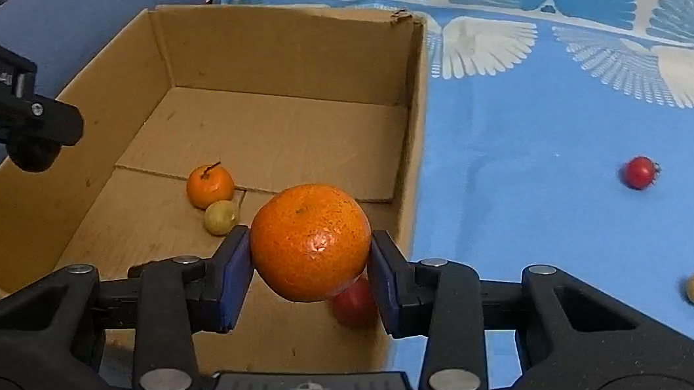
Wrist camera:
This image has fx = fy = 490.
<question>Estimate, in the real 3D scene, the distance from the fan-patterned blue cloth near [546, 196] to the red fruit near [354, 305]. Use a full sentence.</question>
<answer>The distance of the fan-patterned blue cloth from the red fruit is about 8.8 in.</answer>
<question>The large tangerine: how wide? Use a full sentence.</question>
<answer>The physical width of the large tangerine comes out to 1.3 in.</answer>
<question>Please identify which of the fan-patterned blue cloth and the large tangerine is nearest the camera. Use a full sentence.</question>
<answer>For the fan-patterned blue cloth versus the large tangerine, closer to the camera is the large tangerine.</answer>
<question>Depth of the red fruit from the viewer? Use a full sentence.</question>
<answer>In camera coordinates, the red fruit has a depth of 11.8 in.</answer>
